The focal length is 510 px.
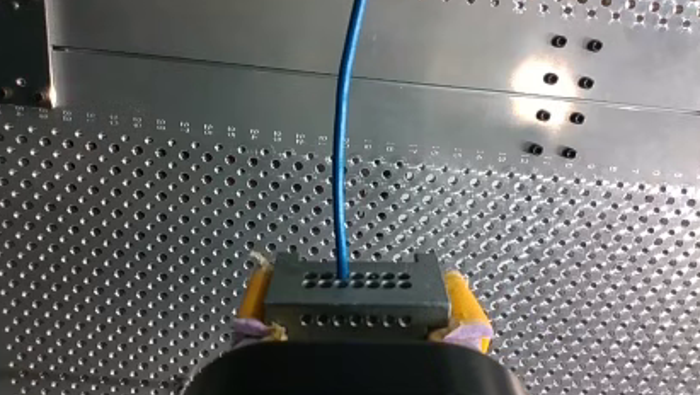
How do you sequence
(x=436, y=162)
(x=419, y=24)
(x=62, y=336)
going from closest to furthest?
(x=419, y=24) → (x=436, y=162) → (x=62, y=336)

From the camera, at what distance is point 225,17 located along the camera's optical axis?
425 millimetres

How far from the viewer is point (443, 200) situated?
47.0 centimetres

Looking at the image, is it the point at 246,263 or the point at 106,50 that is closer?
the point at 106,50

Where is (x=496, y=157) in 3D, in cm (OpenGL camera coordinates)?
(13.1, 3.6, -45.9)

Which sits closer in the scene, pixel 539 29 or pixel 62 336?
pixel 539 29

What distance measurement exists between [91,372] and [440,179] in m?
0.399

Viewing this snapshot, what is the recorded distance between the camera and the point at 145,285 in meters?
0.492

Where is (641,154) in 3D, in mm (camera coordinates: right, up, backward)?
(259, 38, -458)

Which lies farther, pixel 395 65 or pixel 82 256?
pixel 82 256

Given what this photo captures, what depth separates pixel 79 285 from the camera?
0.491m

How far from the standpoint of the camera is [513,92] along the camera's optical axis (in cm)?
44.5

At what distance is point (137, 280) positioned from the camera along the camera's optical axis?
49.1 cm

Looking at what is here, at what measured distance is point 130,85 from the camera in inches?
17.35

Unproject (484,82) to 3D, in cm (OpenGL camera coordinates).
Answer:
(11.5, 9.8, -44.0)

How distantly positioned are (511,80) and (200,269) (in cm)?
33.1

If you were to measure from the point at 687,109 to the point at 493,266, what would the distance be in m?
0.215

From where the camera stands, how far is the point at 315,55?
0.434 m

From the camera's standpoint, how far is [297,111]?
1.467 feet

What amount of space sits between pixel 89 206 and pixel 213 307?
147 millimetres

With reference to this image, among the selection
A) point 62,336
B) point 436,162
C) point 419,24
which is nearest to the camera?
point 419,24

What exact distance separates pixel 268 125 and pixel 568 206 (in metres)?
0.282

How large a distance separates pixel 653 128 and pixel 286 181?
32.6 centimetres
